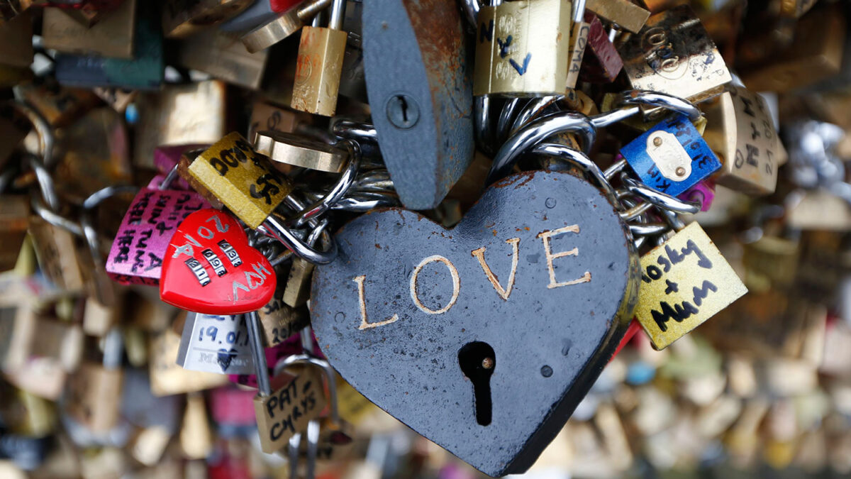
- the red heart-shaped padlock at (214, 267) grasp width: 1.6 inches.
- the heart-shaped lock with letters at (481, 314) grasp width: 4.5 inches.
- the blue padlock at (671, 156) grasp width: 1.5 inches.
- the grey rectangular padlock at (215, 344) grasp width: 1.2 inches.
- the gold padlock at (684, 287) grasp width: 1.4 inches.
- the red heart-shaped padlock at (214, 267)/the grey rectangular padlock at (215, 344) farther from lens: The grey rectangular padlock.
